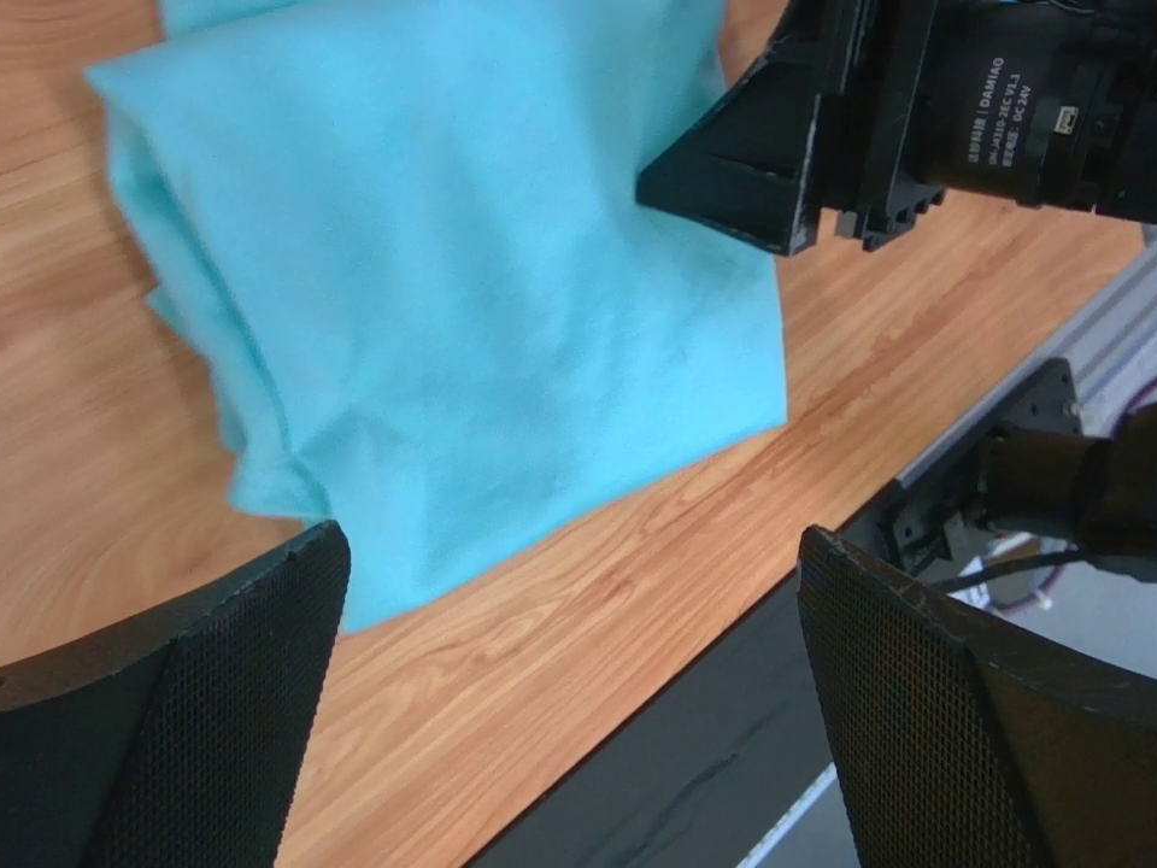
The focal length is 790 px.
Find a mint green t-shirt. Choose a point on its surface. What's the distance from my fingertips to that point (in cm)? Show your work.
Where the fingertips would meet: pixel (571, 541), depth ≈ 14.9 cm
Mint green t-shirt: pixel (463, 273), depth ≈ 28.1 cm
Forward = object depth - fingertip depth = 28.1 - 14.9 = 13.2 cm
Right of the fingertips ≈ -3.9 cm
Down from the fingertips ≈ -7.9 cm
Distance = sqrt(forward^2 + right^2 + down^2) = sqrt(13.2^2 + (-3.9)^2 + (-7.9)^2) = 15.9 cm
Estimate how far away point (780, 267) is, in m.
0.385
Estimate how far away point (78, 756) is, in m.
0.068
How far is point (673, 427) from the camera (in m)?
0.335
